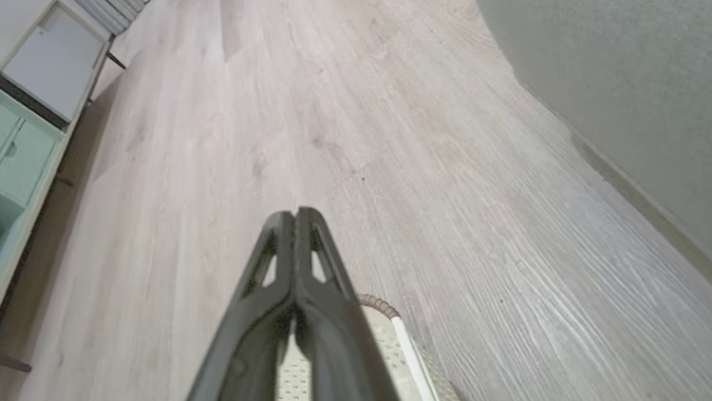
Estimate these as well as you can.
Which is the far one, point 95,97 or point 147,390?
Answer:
point 95,97
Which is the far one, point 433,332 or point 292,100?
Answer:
point 292,100
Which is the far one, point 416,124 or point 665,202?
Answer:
point 416,124
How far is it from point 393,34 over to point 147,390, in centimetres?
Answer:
88.7
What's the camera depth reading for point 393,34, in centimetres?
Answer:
104.5
